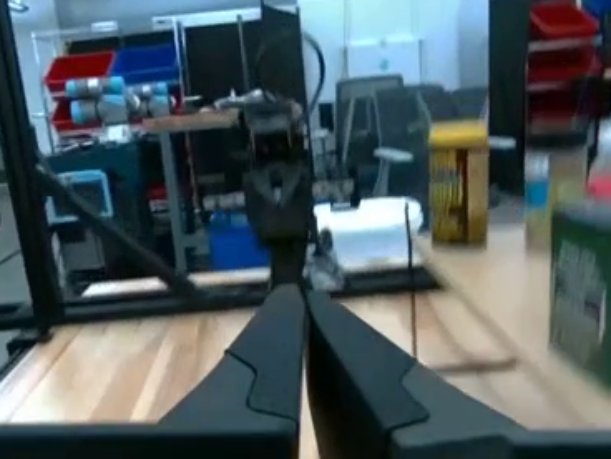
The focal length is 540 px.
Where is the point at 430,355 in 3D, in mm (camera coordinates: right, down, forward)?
(137, 140, 618)

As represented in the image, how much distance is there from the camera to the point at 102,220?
743mm

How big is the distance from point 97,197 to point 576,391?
252.5 centimetres

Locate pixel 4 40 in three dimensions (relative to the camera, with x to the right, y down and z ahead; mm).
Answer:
(-410, -256, 684)

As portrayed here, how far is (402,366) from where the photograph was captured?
0.243 feet

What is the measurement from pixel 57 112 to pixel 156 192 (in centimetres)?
72.3

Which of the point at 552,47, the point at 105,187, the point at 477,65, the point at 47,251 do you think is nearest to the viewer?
the point at 47,251

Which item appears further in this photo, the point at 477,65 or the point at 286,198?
the point at 477,65

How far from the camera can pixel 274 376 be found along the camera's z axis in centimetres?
6.9

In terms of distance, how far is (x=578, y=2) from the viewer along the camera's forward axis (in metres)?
4.014

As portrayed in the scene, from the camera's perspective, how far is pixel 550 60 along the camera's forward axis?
3.896 meters

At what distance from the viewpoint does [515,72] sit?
3.918m

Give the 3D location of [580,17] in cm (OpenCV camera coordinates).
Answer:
(189.5, -147.6, 389.8)

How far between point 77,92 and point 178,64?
4.220 feet

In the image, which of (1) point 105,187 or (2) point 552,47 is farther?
(2) point 552,47

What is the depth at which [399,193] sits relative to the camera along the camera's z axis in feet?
9.857

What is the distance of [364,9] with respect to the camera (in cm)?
430.9

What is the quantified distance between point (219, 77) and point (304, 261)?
10.901ft

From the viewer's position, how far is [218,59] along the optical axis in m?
3.834

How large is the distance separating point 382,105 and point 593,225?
3498mm

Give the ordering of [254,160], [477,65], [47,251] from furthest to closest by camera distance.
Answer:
[477,65] → [47,251] → [254,160]

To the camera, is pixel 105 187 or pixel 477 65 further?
pixel 477 65

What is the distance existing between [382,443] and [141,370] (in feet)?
2.021
